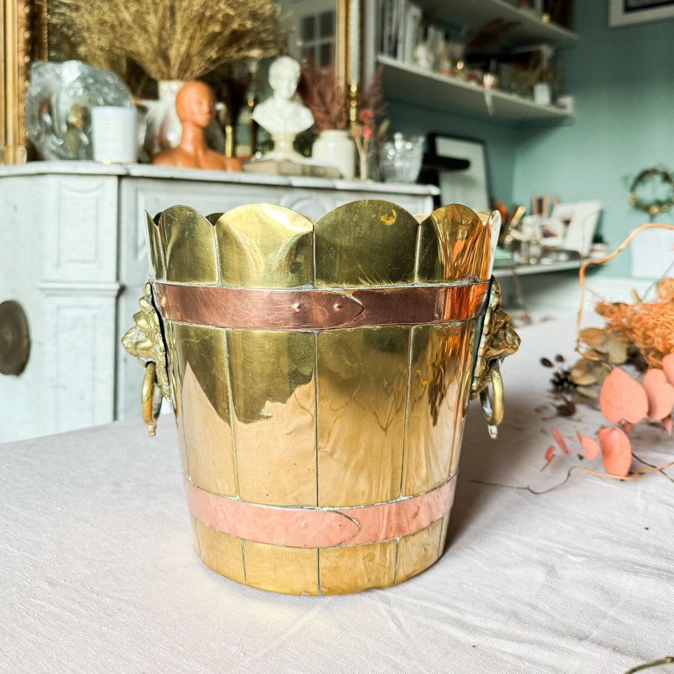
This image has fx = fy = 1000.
Input: What depth would a depth sensor at the camera report for the white ceramic bust?
A: 2.3 m B: 3.5 m C: 5.4 m
Output: A: 2.3 m
Input: Which is closer: the book on shelf at (289, 168), the small framed photo at (465, 174)?
A: the small framed photo B: the book on shelf
Output: B: the book on shelf
Input: Camera distance of the white vase at (163, 118)?
A: 3.8 m B: 12.3 m C: 6.9 m D: 2.1 m
Output: D: 2.1 m
Input: Longest visible extent of the white ceramic bust?
A: 0.2 m B: 0.5 m C: 0.1 m
Output: A: 0.2 m
Input: How big is the book on shelf at (289, 168) along its longest side?
A: 0.5 m B: 0.2 m C: 1.0 m D: 0.1 m
Output: B: 0.2 m
